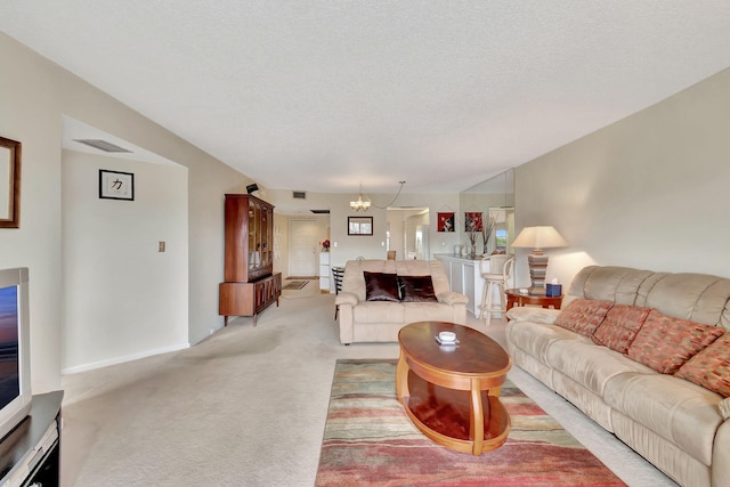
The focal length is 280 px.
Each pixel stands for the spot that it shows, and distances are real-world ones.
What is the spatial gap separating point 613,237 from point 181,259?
4.64 m

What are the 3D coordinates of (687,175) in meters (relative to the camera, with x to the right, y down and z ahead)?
(2.54, -0.54, 2.23)

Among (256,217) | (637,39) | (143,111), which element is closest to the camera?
(637,39)

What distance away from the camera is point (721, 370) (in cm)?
144

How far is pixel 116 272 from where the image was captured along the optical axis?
2900 millimetres

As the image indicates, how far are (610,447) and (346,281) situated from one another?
2.88 meters

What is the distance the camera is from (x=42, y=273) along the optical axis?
5.87ft

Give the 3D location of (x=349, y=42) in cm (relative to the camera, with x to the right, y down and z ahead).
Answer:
(-9, -117, 165)

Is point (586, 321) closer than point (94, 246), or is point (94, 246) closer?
point (586, 321)

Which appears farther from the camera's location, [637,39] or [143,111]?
[143,111]

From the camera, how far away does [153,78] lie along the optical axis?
6.60 ft

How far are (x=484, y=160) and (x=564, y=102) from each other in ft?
5.34

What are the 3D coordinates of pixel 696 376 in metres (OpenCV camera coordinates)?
(1.76, 0.71, 1.50)

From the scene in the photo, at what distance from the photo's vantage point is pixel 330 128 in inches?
113

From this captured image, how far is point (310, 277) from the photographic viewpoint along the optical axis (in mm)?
9156

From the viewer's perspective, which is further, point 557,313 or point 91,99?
point 557,313

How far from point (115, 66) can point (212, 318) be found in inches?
118

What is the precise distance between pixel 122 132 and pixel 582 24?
3331mm

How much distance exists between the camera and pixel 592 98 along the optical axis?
2299 mm

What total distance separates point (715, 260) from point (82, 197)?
5325mm

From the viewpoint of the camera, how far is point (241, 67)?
189 cm

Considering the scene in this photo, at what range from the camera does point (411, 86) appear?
2.11 m

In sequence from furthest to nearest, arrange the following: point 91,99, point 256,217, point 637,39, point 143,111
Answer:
point 256,217
point 143,111
point 91,99
point 637,39
